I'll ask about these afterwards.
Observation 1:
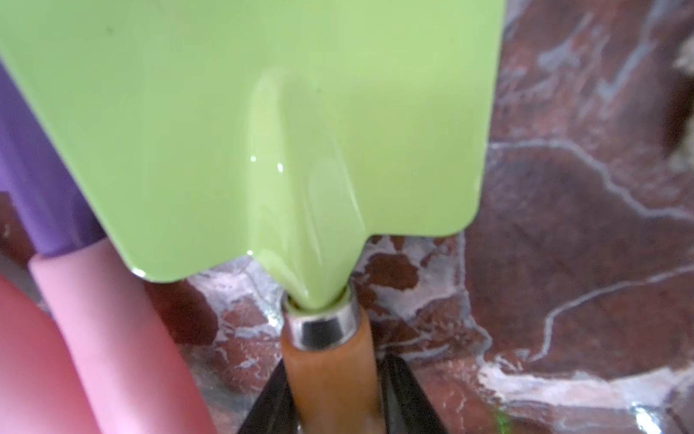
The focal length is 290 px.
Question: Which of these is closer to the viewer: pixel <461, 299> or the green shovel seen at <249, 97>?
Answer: The green shovel seen at <249, 97> is closer to the camera.

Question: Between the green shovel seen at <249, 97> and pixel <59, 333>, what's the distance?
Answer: Estimated: 96 millimeters.

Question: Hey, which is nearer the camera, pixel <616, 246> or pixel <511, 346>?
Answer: Pixel <616, 246>, I think.

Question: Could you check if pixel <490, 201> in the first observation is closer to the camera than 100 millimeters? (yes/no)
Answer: yes

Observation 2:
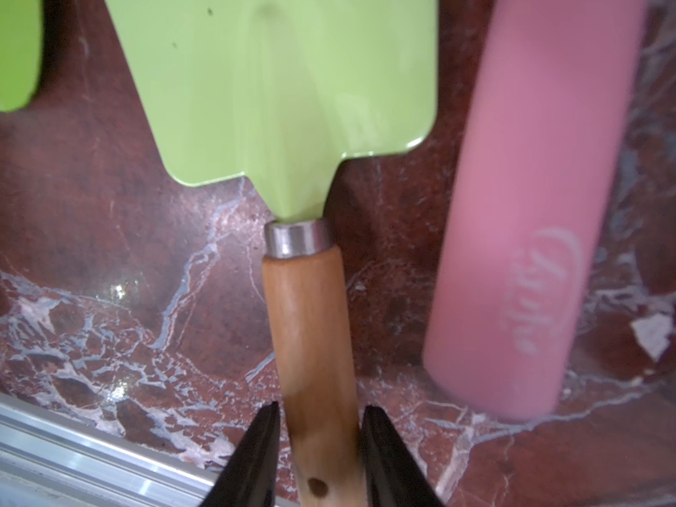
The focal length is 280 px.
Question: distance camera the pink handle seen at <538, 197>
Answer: Its depth is about 49 millimeters.

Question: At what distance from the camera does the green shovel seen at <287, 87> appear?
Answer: I'd say 68 millimeters.

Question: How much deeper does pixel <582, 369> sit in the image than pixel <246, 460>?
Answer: Pixel <582, 369> is farther by 33 millimeters.

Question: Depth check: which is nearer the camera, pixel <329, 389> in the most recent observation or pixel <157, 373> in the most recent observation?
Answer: That's pixel <329, 389> in the most recent observation.

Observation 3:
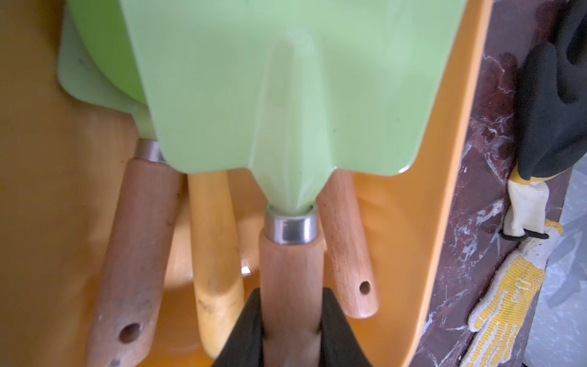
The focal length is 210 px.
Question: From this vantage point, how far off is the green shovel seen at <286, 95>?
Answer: Maybe 53 millimeters.

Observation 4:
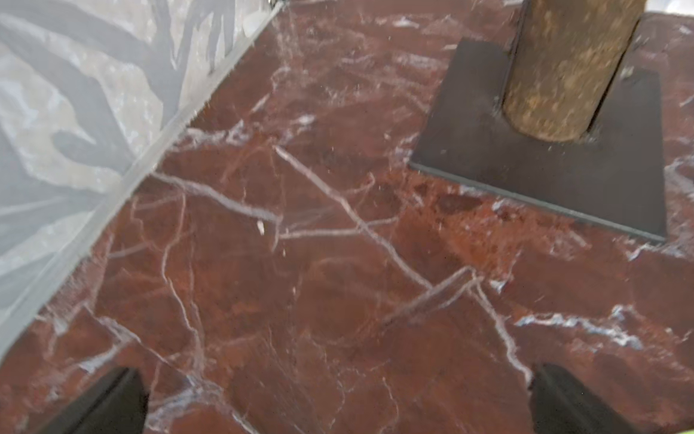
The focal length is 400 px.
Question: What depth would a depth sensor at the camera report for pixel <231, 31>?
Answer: Somewhere near 420 millimeters.

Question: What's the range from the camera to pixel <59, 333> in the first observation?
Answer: It's 89 millimeters away.

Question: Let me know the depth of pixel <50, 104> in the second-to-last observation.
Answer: Somewhere near 74 millimeters.

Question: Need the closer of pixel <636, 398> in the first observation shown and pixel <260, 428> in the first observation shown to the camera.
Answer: The closer one is pixel <260, 428> in the first observation shown.

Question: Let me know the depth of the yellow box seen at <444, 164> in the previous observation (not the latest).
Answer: About 92 millimeters.

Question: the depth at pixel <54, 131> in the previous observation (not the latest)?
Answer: Depth: 75 millimeters.

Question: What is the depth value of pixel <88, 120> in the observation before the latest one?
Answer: 86 millimeters, roughly.

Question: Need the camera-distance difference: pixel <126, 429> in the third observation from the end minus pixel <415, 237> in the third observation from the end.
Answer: 55 millimeters behind.

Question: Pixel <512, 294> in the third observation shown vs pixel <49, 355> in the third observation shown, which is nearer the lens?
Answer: Pixel <49, 355> in the third observation shown is closer to the camera.

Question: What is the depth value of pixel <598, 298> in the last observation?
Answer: It's about 216 millimeters away.

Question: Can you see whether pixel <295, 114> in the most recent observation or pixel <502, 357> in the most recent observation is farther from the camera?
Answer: I think pixel <295, 114> in the most recent observation.

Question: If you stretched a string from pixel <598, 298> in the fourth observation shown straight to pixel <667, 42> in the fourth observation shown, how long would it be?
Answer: 234 millimeters

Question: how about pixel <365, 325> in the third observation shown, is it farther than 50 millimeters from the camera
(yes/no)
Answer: yes

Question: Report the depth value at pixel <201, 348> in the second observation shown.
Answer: About 112 millimeters from the camera.

